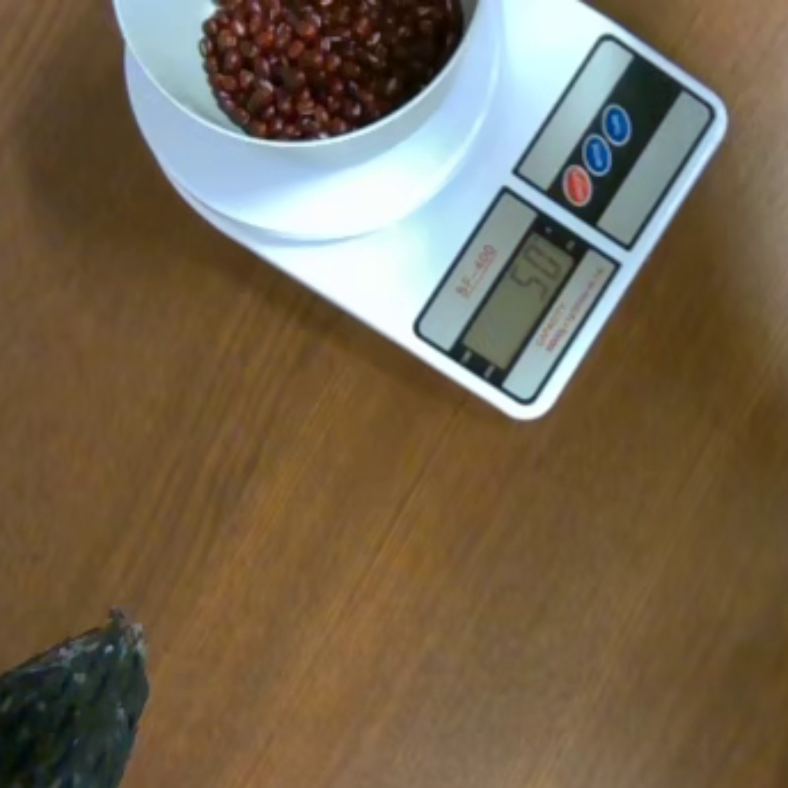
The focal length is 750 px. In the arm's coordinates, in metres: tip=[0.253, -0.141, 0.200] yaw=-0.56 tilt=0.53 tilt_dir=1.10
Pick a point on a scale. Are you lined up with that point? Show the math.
Scale: at (473, 239)
Spot straight below the gripper: (528, 533)
Offset right in the image ≈ -0.021 m
Offset up in the image ≈ 0.115 m
Image right, in the arm's axes = (cos(yaw), sin(yaw)) = (cos(-0.56), sin(-0.56)) = (0.847, -0.531)
Image up, in the arm's axes = (-sin(yaw), cos(yaw)) = (0.531, 0.847)
Move = offset right · image right + offset up · image up = -0.021 · (0.847, -0.531) + 0.115 · (0.531, 0.847) = (0.043, 0.109) m
Target = tip + move = (0.253, -0.141) + (0.043, 0.109) = (0.296, -0.032) m
Length of the move = √(0.043² + 0.109²) = 0.117 m
Lined up (within 0.02 m)? 0.117 ≥ 0.02, so no
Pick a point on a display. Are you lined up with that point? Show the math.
Display: at (518, 301)
Spot straight below the gripper: (528, 533)
Offset right in the image ≈ -0.004 m
Offset up in the image ≈ 0.092 m
Image right, in the arm's axes = (cos(yaw), sin(yaw)) = (cos(-0.56), sin(-0.56)) = (0.847, -0.531)
Image up, in the arm's axes = (-sin(yaw), cos(yaw)) = (0.531, 0.847)
Move = offset right · image right + offset up · image up = -0.004 · (0.847, -0.531) + 0.092 · (0.531, 0.847) = (0.045, 0.080) m
Target = tip + move = (0.253, -0.141) + (0.045, 0.080) = (0.298, -0.061) m
Length of the move = √(0.045² + 0.080²) = 0.092 m
Lined up (within 0.02 m)? 0.092 ≥ 0.02, so no
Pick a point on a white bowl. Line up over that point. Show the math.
White bowl: at (177, 81)
Spot straight below the gripper: (528, 533)
Offset right in the image ≈ -0.121 m
Offset up in the image ≈ 0.160 m
Image right, in the arm's axes = (cos(yaw), sin(yaw)) = (cos(-0.56), sin(-0.56)) = (0.847, -0.531)
Image up, in the arm's axes = (-sin(yaw), cos(yaw)) = (0.531, 0.847)
Move = offset right · image right + offset up · image up = -0.121 · (0.847, -0.531) + 0.160 · (0.531, 0.847) = (-0.018, 0.200) m
Target = tip + move = (0.253, -0.141) + (-0.018, 0.200) = (0.235, 0.059) m
Length of the move = √((-0.018)² + 0.200²) = 0.201 m
Lined up to begin with (within 0.02 m)? 0.201 ≥ 0.02, so no
